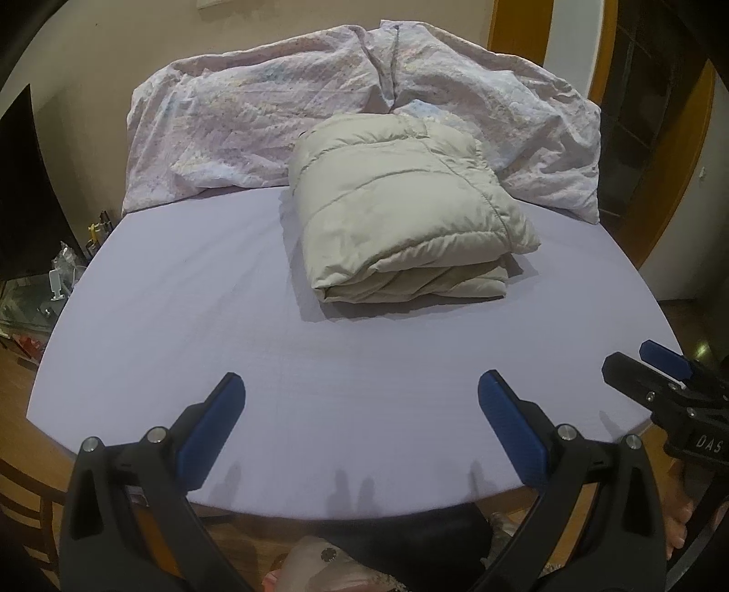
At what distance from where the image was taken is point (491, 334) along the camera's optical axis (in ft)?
0.979

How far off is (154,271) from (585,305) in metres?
0.657

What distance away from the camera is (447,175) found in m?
0.299

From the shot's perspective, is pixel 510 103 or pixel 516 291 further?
pixel 510 103

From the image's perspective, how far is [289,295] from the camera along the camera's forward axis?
12.33 inches

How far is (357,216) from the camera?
0.894ft

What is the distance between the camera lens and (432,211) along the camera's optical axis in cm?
26.0

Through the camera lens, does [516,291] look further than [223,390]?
Yes

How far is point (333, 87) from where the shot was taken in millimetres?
414

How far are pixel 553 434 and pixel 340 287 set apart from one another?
23.5 centimetres

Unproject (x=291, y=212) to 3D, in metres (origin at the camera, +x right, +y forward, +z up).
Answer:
(-0.113, 0.422, 0.135)

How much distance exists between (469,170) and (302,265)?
10.34 inches

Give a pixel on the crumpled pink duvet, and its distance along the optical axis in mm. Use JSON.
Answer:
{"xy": [255, 132], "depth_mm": 417}

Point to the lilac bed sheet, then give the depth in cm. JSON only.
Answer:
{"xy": [182, 328], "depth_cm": 27.0}

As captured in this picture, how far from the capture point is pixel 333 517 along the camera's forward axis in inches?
6.75

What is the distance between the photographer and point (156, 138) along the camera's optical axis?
384 millimetres

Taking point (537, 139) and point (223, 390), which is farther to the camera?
point (537, 139)

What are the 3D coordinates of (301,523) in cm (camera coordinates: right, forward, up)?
(-4.9, 16.6, -18.0)

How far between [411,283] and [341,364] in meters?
0.112
